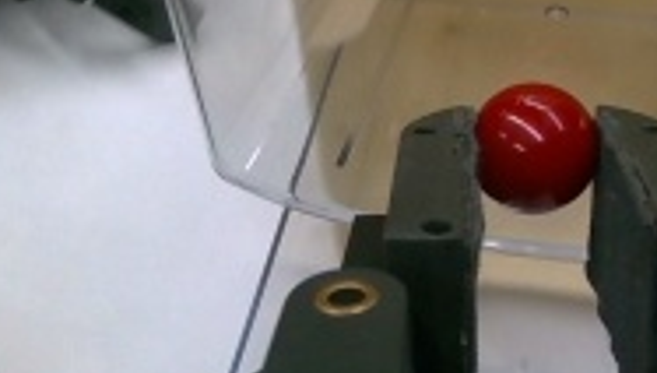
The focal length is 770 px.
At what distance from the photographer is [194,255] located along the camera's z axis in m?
0.292

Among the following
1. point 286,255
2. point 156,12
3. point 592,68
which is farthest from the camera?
point 156,12

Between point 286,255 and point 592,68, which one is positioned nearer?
point 592,68

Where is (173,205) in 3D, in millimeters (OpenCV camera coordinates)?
(-57, 7, 310)

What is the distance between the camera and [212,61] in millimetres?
173

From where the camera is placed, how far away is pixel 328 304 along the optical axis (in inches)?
2.78

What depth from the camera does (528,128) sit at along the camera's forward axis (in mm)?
102

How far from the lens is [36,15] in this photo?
1.336ft

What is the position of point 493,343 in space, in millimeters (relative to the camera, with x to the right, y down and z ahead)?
(54, 51, 248)

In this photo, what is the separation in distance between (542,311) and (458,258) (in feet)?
0.637

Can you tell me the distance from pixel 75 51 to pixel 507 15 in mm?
290

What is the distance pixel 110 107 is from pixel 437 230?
29.9 cm

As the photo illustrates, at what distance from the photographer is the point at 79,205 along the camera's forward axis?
315mm

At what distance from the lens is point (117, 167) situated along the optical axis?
0.327 metres

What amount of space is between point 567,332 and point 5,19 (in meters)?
0.315

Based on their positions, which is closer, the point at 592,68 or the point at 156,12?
the point at 592,68

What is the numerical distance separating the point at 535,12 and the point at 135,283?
0.631 ft

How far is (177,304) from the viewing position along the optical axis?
0.278 m

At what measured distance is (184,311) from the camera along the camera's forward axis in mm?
275

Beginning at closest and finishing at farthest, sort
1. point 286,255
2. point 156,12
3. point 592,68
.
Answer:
point 592,68 < point 286,255 < point 156,12

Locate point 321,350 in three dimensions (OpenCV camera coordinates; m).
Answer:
(0.000, 0.013, 0.064)

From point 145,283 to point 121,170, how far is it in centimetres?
6.0
